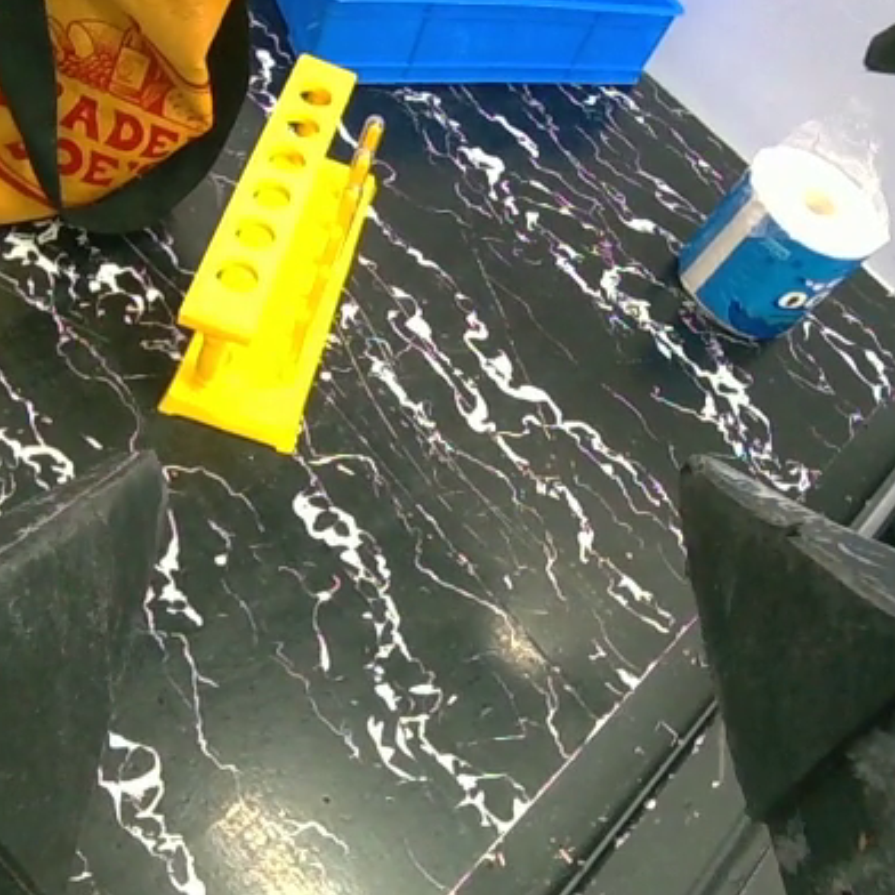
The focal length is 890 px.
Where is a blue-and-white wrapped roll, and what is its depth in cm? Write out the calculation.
Position in the image: (788, 238)
Edges: (743, 178), (838, 283)
Size in pixels = sqrt((838 - 743)**2 + (283 - 178)**2) = 142 px
Actual size ~ 10.3 cm
Depth = focal length * actual size / size in pixels = 890 * 10.3 / 142 = 64.6 cm
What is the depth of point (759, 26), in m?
0.850
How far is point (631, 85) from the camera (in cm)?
85.3
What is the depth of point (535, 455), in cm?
57.3
